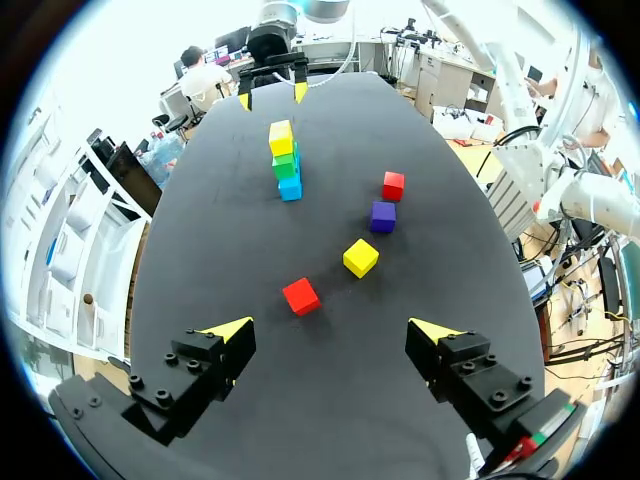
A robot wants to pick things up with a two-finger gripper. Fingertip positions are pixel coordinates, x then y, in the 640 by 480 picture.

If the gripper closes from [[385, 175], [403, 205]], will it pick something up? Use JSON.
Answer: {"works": true}

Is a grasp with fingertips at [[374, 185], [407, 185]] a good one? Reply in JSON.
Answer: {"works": true}

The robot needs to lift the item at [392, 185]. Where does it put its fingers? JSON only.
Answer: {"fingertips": [[376, 186], [407, 193]]}

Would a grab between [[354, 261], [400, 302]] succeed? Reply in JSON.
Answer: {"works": false, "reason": "finger_hits_object"}

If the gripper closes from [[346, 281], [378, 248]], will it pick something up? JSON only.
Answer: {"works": true}

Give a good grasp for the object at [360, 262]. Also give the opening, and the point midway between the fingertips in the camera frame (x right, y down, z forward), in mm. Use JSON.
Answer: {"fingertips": [[339, 258], [381, 266]], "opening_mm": 54, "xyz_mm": [38, 22, 260]}

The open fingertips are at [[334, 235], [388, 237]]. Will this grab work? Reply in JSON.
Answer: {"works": false, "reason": "slips"}

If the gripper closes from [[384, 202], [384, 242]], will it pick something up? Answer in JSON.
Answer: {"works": true}

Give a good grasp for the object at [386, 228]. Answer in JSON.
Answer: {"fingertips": [[362, 219], [399, 221]]}

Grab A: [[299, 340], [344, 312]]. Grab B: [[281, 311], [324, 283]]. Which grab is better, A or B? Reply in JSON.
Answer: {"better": "B", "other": "misses"}

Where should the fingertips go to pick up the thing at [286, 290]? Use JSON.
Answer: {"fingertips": [[284, 310], [323, 289]]}

